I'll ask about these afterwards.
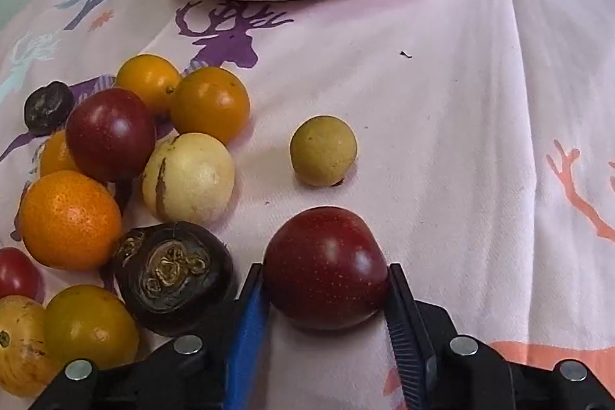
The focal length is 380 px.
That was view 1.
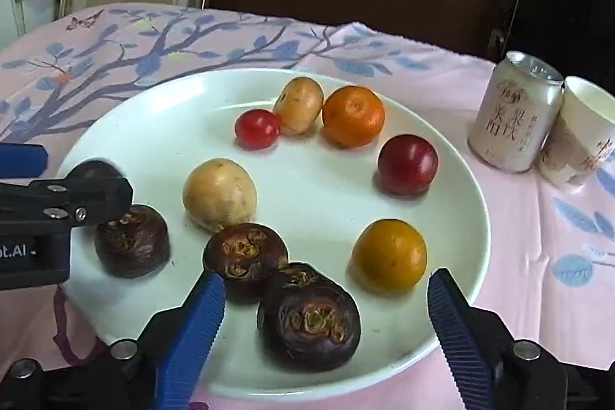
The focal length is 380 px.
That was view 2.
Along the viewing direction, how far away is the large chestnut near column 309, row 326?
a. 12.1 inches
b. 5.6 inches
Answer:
b
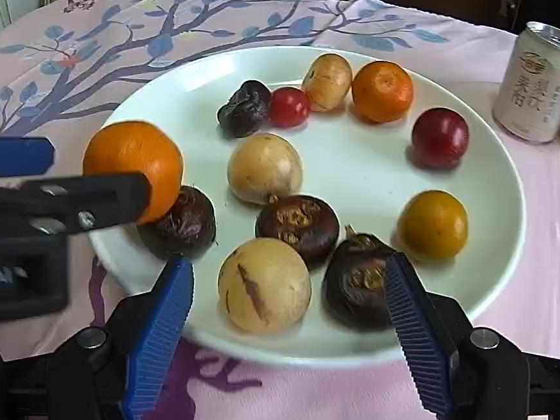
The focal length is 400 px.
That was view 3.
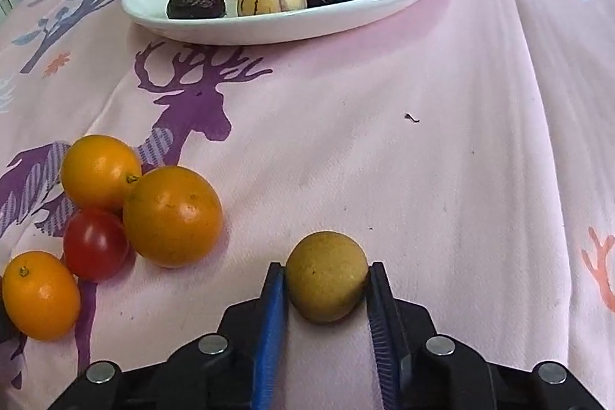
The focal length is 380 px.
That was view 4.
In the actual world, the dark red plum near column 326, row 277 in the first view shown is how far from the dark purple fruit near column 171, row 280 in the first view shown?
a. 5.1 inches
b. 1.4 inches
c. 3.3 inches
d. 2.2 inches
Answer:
d
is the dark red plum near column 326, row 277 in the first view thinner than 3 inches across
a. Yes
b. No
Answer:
a
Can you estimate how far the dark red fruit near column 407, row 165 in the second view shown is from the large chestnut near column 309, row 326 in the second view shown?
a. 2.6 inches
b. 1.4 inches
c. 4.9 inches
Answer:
c
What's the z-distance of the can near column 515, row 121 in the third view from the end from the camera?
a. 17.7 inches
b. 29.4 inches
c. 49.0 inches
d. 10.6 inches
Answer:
d
